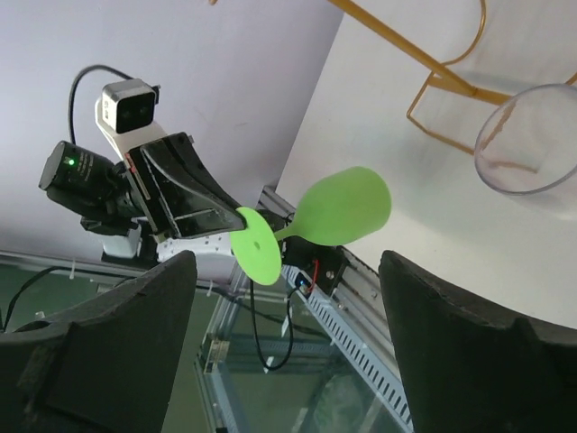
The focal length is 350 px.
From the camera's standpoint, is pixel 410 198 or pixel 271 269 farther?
pixel 410 198

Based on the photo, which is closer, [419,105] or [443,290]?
[443,290]

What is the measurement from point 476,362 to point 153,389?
85 mm

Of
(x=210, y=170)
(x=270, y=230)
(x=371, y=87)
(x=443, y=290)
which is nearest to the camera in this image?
(x=443, y=290)

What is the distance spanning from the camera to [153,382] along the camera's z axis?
10.0 centimetres

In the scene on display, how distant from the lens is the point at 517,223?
358mm

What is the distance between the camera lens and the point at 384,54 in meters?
0.609

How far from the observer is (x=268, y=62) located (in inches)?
31.50

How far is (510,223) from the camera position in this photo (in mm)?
364

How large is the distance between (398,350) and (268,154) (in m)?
0.788

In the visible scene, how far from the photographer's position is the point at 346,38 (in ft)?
2.405

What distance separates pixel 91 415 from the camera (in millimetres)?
71

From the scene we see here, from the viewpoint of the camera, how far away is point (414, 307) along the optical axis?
0.107 m

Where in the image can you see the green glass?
(343, 206)

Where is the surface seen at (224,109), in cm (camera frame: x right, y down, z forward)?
(-15.2, -24.3, 80.0)

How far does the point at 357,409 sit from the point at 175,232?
1185mm

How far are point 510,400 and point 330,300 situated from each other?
523 millimetres

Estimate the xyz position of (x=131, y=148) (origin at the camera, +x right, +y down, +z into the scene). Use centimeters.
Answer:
(-15.3, -6.5, 33.5)
